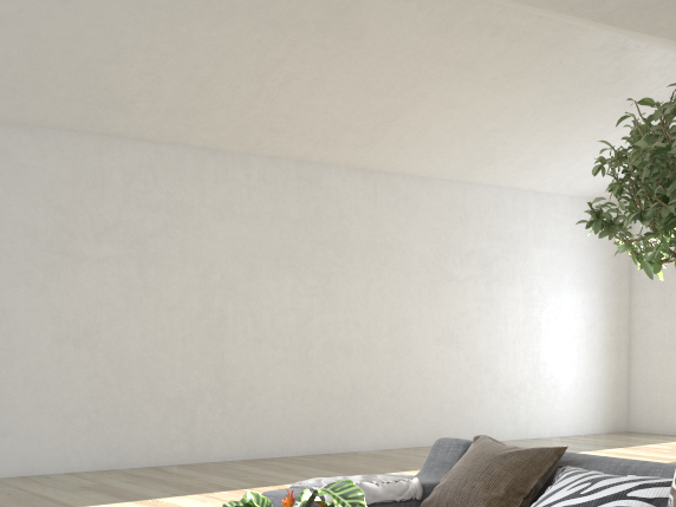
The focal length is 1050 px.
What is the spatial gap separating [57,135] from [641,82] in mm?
5275

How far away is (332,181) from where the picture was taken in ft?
33.6

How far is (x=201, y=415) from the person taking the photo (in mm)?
9250

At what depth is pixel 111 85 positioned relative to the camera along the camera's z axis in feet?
27.3

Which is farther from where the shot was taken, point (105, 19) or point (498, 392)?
point (498, 392)

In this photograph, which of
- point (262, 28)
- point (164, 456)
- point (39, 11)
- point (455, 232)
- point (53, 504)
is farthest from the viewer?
point (455, 232)

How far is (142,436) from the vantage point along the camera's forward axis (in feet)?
29.3

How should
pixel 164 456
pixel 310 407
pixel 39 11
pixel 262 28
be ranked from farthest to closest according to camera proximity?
pixel 310 407 > pixel 164 456 > pixel 262 28 > pixel 39 11

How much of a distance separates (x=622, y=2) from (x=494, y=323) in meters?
5.06

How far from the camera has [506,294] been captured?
11461 mm

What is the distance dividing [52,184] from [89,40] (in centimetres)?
140

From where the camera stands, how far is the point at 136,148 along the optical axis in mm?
9110

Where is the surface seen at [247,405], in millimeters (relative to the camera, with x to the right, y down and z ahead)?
(-826, 1387, 9520)

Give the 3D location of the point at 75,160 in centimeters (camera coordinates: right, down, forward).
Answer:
(-212, -74, 880)

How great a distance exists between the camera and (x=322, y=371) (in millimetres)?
10013

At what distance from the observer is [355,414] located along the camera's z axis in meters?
10.2

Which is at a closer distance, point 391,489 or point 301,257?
point 391,489

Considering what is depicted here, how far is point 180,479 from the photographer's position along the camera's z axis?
811cm

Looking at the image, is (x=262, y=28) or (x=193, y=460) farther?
(x=193, y=460)

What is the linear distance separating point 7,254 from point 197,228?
5.50ft

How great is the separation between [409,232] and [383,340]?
45.3 inches

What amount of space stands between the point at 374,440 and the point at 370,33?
4010mm

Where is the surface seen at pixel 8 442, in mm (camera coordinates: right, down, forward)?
(-2594, 1491, 8281)
